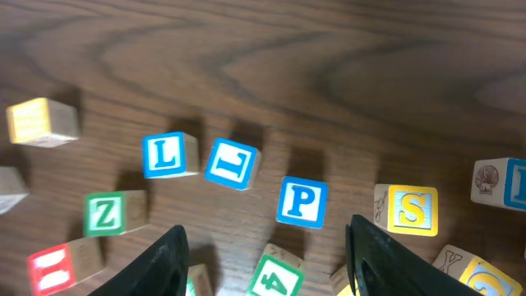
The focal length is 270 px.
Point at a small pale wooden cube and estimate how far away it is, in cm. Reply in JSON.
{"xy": [497, 181], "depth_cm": 16.8}
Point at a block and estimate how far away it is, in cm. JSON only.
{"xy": [43, 122], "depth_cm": 20.3}
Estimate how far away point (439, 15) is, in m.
0.212
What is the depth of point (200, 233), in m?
0.210
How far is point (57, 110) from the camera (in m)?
0.215
